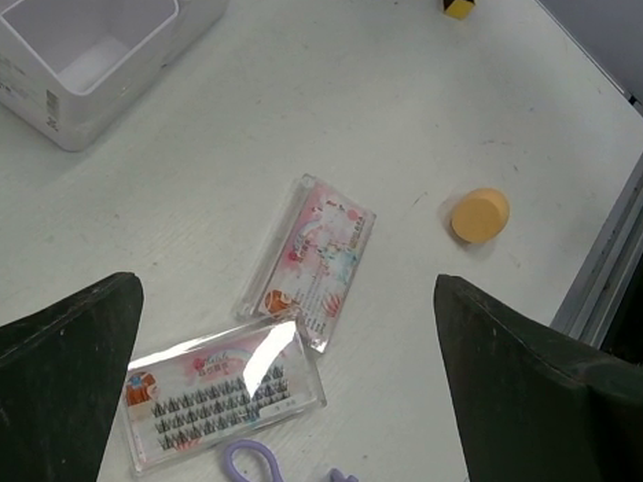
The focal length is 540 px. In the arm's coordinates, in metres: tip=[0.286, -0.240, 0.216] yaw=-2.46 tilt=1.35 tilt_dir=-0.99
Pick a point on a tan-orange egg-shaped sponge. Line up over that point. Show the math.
Tan-orange egg-shaped sponge: at (481, 214)
Going straight down, the gripper lands at: (161, 387)
Gap right in the picture ≈ 0.228 m
Gap up in the picture ≈ 0.142 m
Picture right, in the arm's axes = (cos(yaw), sin(yaw)) = (cos(-2.46), sin(-2.46)) = (-0.777, -0.630)
Picture up, in the arm's axes = (-sin(yaw), cos(yaw)) = (0.630, -0.777)
Move = gap right · picture right + gap up · picture up = 0.228 · (-0.777, -0.630) + 0.142 · (0.630, -0.777) = (-0.088, -0.254) m
New position = tip + move = (0.286, -0.240) + (-0.088, -0.254) = (0.198, -0.494) m
Length of the move = √((-0.088)² + (-0.254)²) = 0.269 m
Lined up before moving (within 0.02 m)? 0.269 ≥ 0.02, so no
